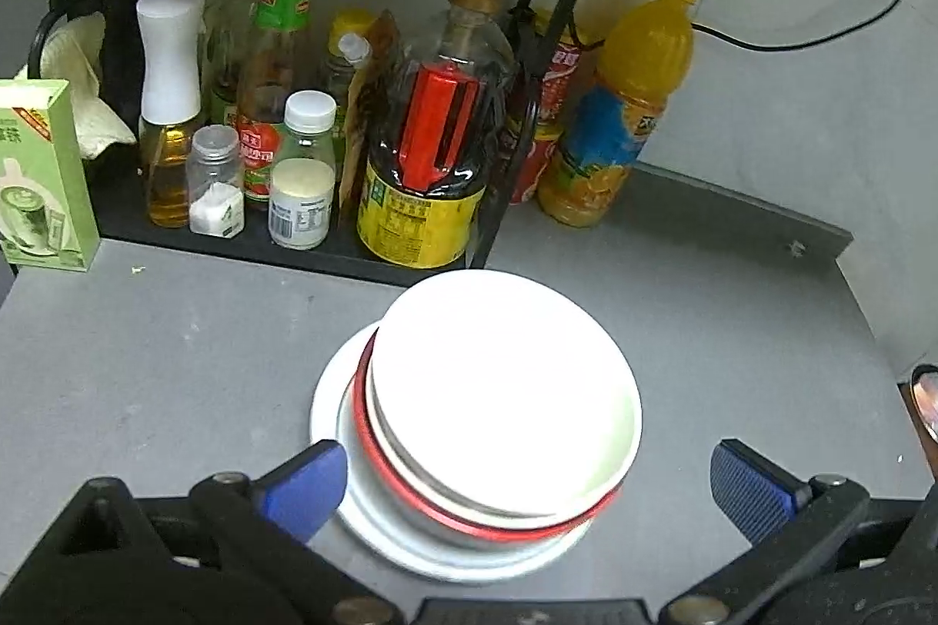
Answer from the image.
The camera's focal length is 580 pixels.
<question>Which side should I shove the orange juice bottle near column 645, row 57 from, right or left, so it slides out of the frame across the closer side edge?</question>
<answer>left</answer>
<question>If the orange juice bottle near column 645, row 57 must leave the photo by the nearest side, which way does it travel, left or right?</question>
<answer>right</answer>
